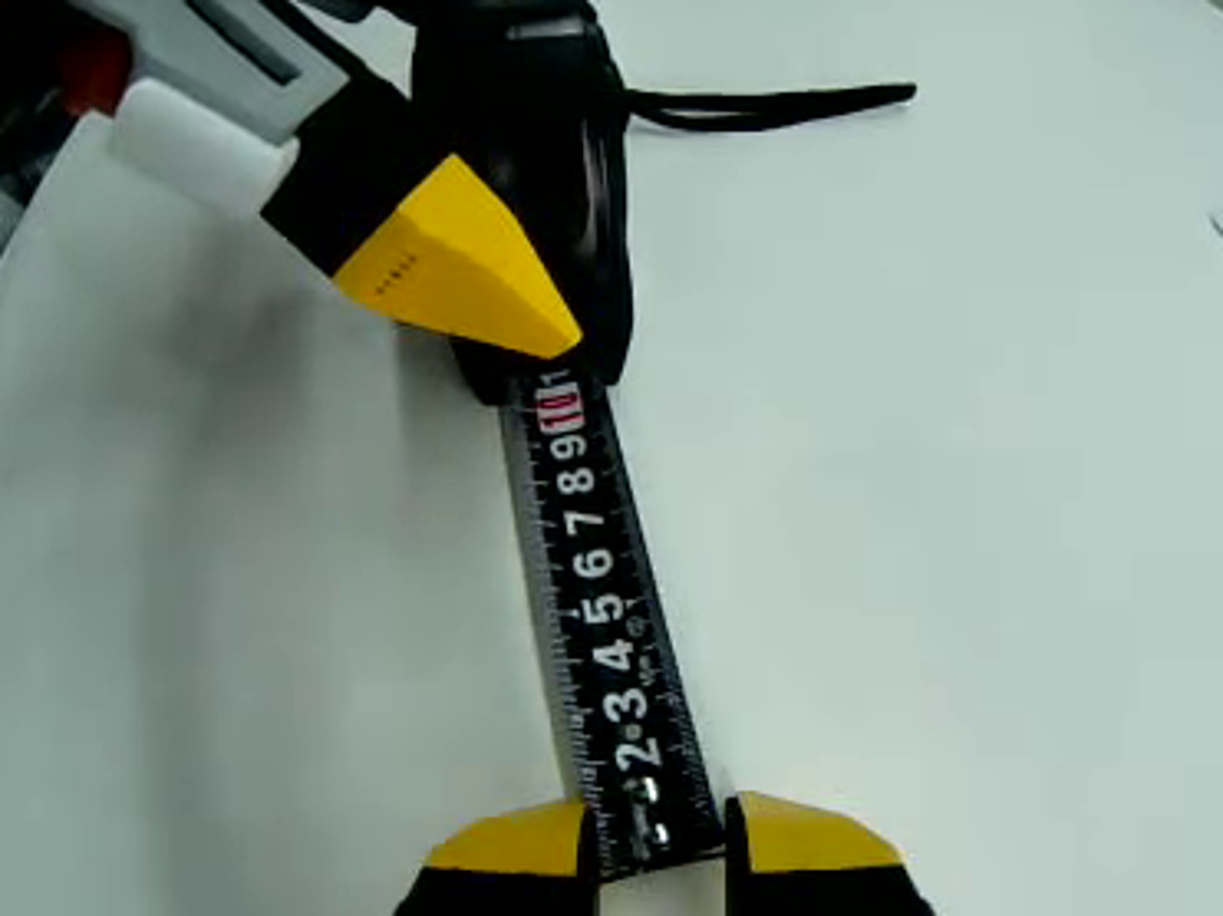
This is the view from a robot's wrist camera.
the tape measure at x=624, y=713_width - 2.4 cm.
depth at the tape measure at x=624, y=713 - 12.2 cm.
